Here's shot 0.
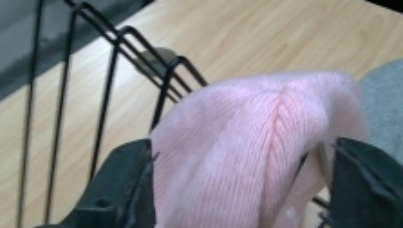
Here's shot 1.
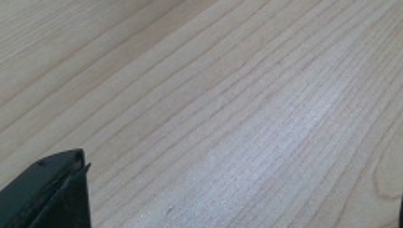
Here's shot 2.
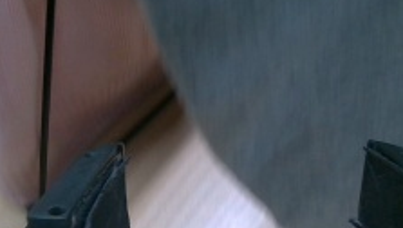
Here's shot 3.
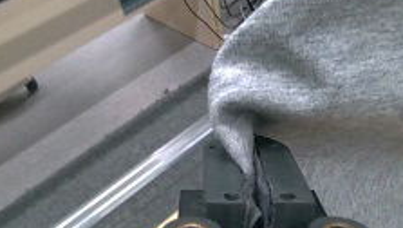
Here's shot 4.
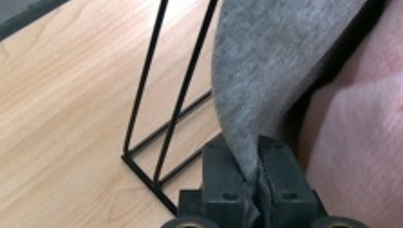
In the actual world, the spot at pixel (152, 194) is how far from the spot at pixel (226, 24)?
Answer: 0.171 m
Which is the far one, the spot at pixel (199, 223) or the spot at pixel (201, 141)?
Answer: the spot at pixel (201, 141)
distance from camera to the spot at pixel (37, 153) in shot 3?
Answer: 1.438 m
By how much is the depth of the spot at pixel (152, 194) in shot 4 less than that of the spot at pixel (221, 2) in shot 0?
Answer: 0.275 m
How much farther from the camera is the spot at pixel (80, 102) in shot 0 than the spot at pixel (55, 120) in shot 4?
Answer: 0.123 m
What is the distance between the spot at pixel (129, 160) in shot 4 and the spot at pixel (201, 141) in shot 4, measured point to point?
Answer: 0.048 m
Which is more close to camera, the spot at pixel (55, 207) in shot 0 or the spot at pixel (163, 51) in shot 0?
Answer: the spot at pixel (55, 207) in shot 0
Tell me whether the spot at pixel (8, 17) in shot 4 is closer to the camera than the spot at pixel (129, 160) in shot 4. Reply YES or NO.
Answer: NO
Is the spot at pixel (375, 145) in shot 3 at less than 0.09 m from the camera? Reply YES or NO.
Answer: NO
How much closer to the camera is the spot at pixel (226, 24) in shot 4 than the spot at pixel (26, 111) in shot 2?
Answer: 0.104 m
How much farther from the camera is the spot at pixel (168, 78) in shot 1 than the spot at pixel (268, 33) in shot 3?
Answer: 0.073 m
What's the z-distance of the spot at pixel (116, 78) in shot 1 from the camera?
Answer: 0.168 m
